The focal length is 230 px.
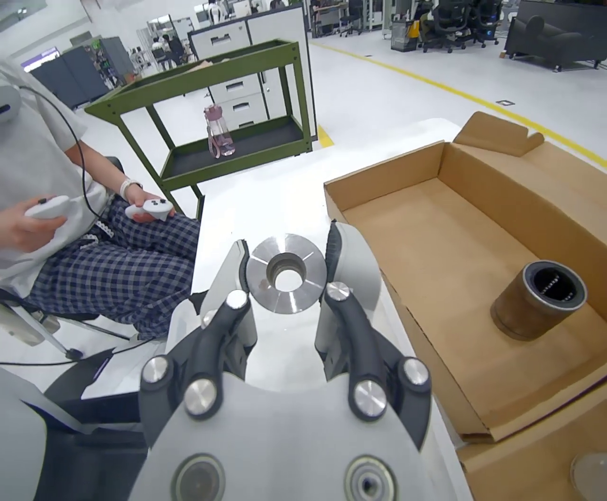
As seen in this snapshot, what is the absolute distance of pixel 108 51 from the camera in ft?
13.73

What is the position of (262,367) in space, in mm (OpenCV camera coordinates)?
(-37, 149, 258)

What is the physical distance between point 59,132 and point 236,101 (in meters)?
1.51

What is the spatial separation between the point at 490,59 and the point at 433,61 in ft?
2.23

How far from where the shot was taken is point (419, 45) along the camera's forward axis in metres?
3.31

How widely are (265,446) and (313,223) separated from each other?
1.153 ft

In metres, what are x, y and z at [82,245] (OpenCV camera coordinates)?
(-0.498, 0.017, 0.517)

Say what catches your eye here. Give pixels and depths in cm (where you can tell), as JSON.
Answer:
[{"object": "olive-green cart", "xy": [199, 73], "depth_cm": 70.9}, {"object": "metal disc", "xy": [287, 280]}, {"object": "cylinder", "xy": [536, 308]}]

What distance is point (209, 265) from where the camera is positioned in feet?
1.25

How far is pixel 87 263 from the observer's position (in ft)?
1.60

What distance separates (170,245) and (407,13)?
4.74m

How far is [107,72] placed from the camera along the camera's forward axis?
4.30 m

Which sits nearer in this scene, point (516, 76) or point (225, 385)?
point (225, 385)

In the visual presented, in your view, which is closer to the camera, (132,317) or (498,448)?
(498,448)

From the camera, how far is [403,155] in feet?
1.13

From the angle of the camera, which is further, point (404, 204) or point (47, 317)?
point (47, 317)

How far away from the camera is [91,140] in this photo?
3.33 meters

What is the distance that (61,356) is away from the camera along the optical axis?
3.045 feet
